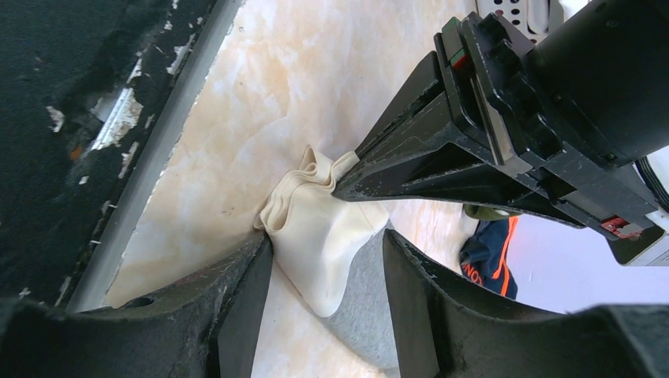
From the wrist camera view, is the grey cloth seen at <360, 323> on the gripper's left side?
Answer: No.
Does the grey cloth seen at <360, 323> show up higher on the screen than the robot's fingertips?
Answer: No.
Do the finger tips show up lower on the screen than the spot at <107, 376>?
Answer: No.
